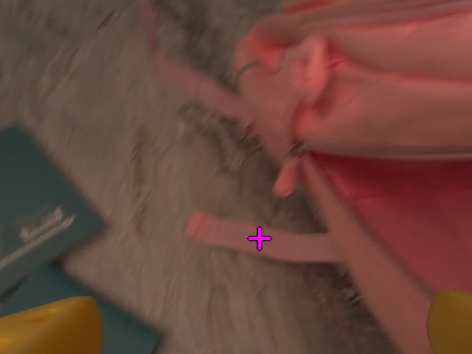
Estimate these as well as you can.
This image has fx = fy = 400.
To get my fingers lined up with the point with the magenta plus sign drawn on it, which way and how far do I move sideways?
Maybe 0.1 cm left.
